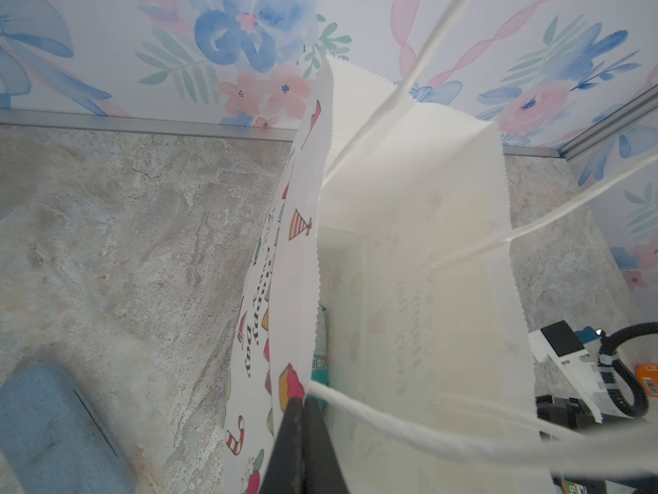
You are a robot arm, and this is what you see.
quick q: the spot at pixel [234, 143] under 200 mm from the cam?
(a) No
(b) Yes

(a)

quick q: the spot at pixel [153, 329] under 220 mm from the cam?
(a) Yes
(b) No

(b)

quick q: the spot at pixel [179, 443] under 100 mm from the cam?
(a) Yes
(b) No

(b)

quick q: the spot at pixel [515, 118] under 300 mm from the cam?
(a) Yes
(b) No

(b)

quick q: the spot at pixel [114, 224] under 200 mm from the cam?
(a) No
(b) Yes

(a)

